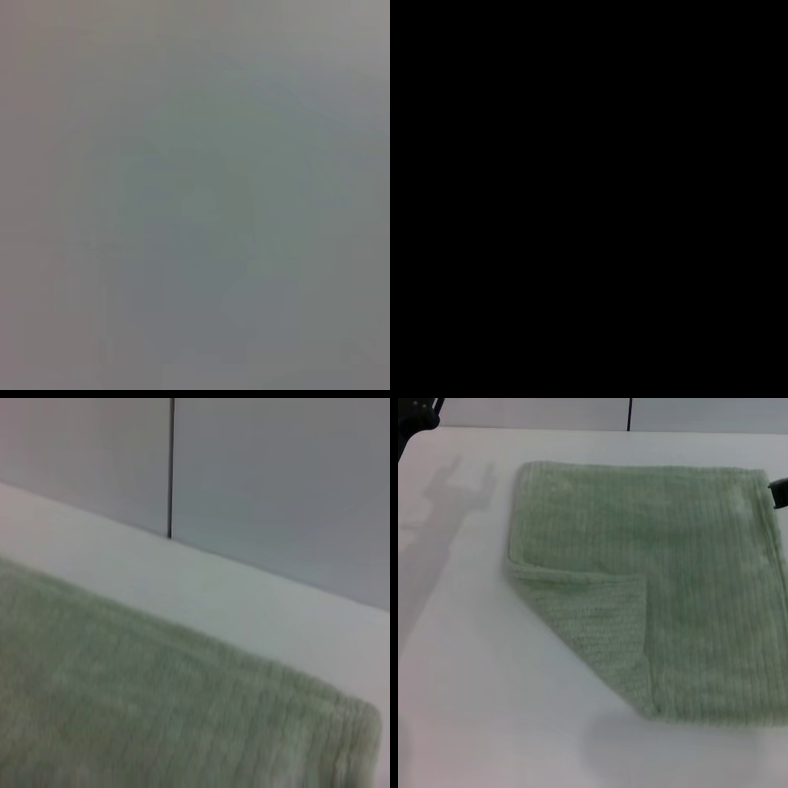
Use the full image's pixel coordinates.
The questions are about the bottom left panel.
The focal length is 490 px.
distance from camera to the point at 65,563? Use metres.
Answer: 0.366 metres
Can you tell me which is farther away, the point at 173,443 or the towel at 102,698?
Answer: the point at 173,443
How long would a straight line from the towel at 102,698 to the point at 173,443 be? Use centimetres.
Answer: 17.5 centimetres
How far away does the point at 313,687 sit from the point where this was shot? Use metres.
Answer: 0.297 metres
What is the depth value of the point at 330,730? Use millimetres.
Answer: 280 millimetres
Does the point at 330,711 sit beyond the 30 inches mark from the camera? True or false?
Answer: false
